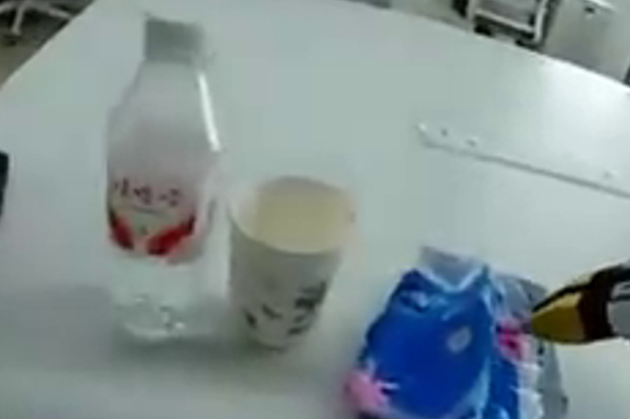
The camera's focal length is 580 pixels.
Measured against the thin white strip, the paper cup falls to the left in the image.
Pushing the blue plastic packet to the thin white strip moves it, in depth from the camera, farther
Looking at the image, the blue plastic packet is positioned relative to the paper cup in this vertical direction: down.
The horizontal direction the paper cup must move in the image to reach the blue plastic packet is right.
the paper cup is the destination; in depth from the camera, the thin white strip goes closer
